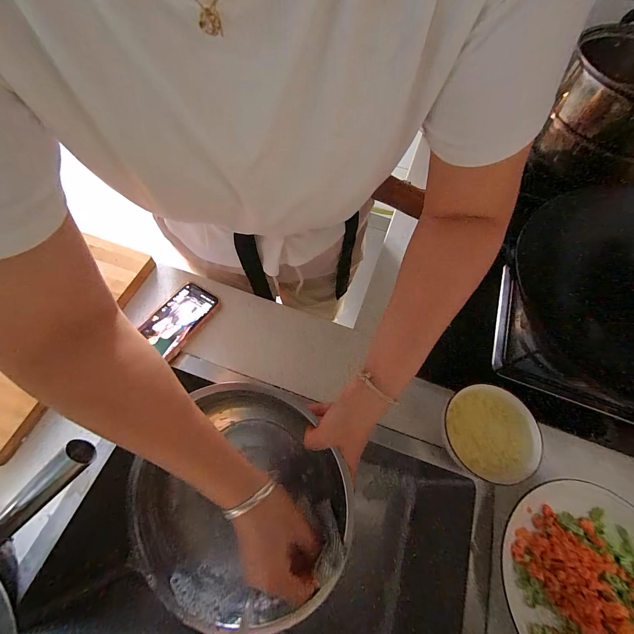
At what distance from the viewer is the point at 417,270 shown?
299 mm

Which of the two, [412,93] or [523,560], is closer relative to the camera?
[412,93]

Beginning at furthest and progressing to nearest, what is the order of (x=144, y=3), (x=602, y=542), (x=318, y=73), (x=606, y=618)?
(x=602, y=542)
(x=606, y=618)
(x=318, y=73)
(x=144, y=3)

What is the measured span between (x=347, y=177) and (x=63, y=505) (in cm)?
49.0

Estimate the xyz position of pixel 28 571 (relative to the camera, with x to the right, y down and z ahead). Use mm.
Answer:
(-314, 277, 340)

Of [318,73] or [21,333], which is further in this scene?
[21,333]

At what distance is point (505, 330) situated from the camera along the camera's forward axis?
1.594 feet

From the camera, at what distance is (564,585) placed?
1.130 ft

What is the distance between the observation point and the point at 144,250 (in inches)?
19.90

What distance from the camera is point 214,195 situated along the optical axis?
22.1cm

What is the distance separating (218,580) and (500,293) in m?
0.55

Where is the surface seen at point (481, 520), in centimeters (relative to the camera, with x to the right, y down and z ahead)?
(20.7, 25.4, 38.1)

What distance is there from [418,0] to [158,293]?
49.2 cm

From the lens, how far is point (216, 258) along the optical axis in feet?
1.45

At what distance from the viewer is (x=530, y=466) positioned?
36.3cm

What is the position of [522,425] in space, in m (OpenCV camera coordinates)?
(0.261, 0.136, 0.383)

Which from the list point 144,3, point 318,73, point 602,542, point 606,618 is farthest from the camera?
point 602,542

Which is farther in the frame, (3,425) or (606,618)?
(3,425)

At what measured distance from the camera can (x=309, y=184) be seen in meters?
0.22

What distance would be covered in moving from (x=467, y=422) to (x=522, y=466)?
74mm

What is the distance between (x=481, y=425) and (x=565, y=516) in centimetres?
14.5

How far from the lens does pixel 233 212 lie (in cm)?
24.2

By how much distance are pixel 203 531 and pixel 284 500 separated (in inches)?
4.45
